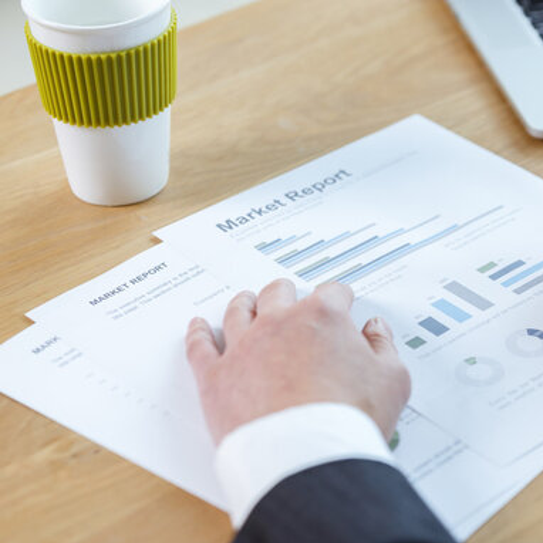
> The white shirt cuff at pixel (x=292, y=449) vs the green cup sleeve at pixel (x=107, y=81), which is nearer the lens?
The white shirt cuff
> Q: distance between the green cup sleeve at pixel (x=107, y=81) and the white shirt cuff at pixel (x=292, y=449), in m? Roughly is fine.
About 0.26 m
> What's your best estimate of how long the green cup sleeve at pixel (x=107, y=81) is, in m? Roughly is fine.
About 0.08 m
